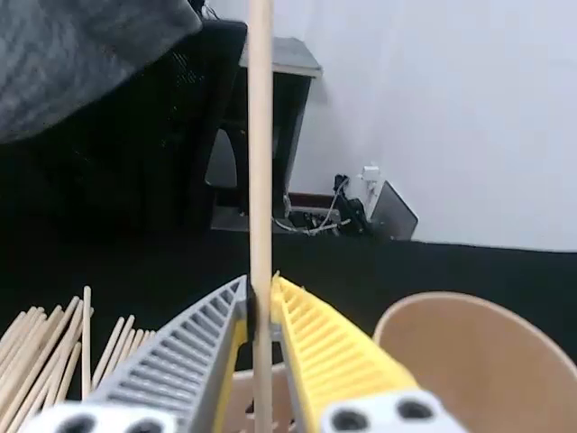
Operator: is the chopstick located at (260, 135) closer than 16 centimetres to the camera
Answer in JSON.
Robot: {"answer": true}
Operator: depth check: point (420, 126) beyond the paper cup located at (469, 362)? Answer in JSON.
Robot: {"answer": true}
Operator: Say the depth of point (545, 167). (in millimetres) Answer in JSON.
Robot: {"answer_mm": 790}
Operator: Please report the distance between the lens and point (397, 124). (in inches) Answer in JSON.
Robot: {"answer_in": 51}
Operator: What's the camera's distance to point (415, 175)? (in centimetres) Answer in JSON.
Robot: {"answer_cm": 121}
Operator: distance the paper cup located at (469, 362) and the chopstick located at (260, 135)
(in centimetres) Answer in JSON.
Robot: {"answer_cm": 14}
